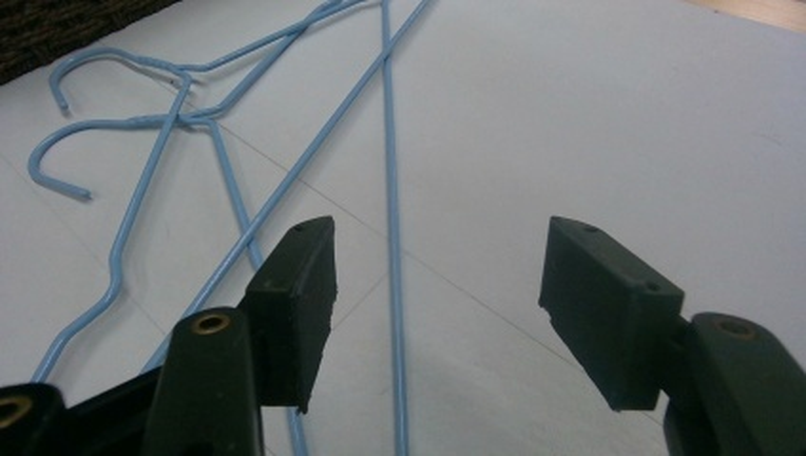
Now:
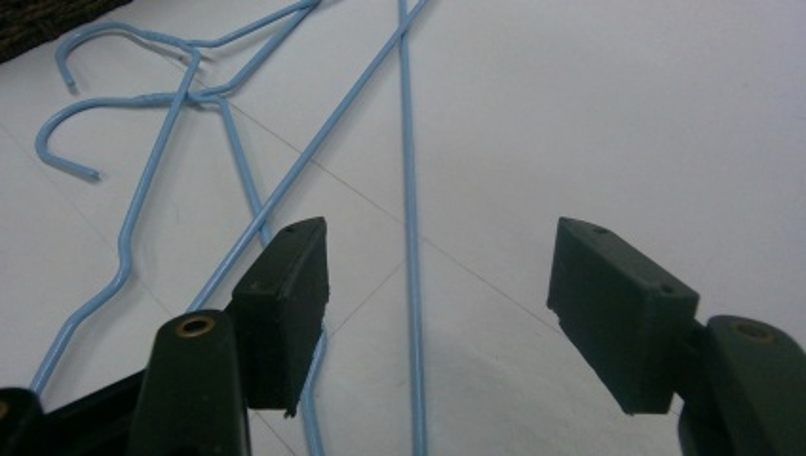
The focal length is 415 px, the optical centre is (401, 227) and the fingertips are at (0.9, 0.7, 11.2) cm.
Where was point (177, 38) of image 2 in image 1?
[169, 63]
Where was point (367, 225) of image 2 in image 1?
[352, 239]
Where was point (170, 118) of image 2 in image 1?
[160, 140]
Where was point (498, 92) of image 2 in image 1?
[479, 111]
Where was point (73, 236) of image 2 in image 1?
[64, 254]
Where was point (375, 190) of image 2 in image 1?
[359, 206]
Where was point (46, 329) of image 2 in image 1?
[36, 345]
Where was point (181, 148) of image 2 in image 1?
[171, 168]
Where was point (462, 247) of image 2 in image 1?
[444, 260]
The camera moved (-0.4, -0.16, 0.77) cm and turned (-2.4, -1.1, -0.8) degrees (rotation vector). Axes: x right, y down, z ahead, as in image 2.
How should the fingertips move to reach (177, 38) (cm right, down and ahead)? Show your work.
Match in image 1: (169, 63)
Lens distortion: small
With the camera's turn undone = (169, 63) rotated by (2.4, 1.1, 0.8) degrees = (178, 41)
Disparity in y = 41 − 38 = 3 px, too small to triangulate
Depth by eye ≈ 25.3 cm
Right of the camera ≈ -13.8 cm
Down from the camera ≈ -11.6 cm
From the fingertips = (right, down, depth) − fingertips = (-13.8, -11.6, 25.3) − (0.9, 0.7, 11.2) = (-14.7, -12.3, 14.1) cm
Between the fingers? no
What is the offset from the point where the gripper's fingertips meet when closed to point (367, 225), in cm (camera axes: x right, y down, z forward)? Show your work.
Match in image 1: (352, 239)
Lens distortion: small
With the camera's turn undone = (352, 239) rotated by (2.4, 1.1, 0.8) degrees = (360, 221)
Disparity in x = 360 − 367 = -7 px, too small to triangulate
Depth by eye ≈ 18.4 cm
Right of the camera = (x − centre x) × depth ÷ focal length = (367 − 401) × 18.4 ÷ 415 = -1.5 cm
Down from the camera = (y − centre y) × depth ÷ focal length = (225 − 227) × 18.4 ÷ 415 = -0.1 cm
From the fingertips = (right, down, depth) − fingertips = (-1.5, -0.1, 18.4) − (0.9, 0.7, 11.2) = (-2.4, -0.8, 7.2) cm
Between the fingers? no
